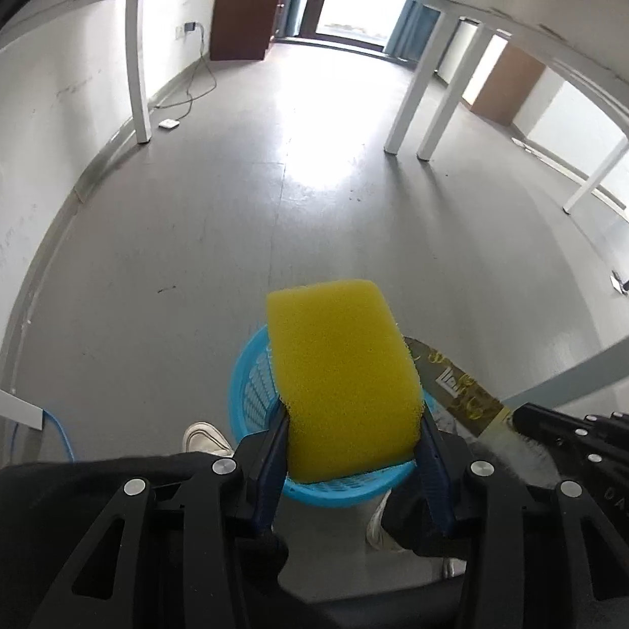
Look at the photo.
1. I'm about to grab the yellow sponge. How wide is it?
roughly 5.4 cm
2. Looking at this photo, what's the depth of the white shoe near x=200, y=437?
Its depth is about 46.9 cm.
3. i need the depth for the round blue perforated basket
The round blue perforated basket sits about 40.6 cm away.
